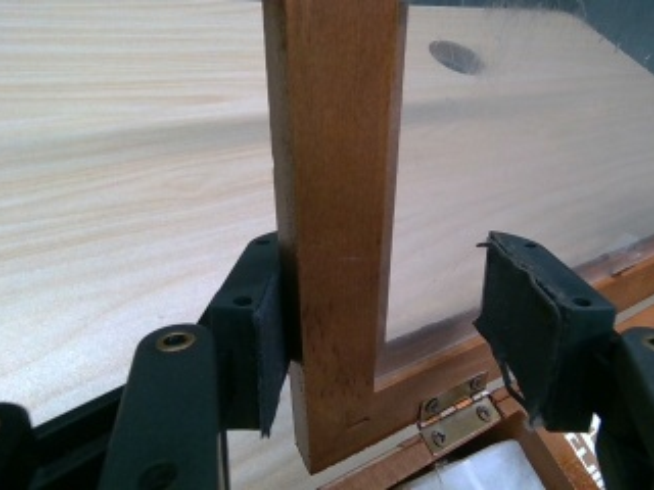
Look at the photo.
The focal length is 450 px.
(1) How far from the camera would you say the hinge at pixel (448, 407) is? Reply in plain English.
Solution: Approximately 11.0 cm.
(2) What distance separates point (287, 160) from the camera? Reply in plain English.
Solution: Roughly 6.9 cm.
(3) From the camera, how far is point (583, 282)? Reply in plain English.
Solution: Looks like 7.5 cm.
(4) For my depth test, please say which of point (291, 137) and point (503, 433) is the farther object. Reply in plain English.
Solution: Point (503, 433) is further away.
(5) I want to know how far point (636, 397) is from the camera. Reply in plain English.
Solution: I'd estimate 5.8 cm.
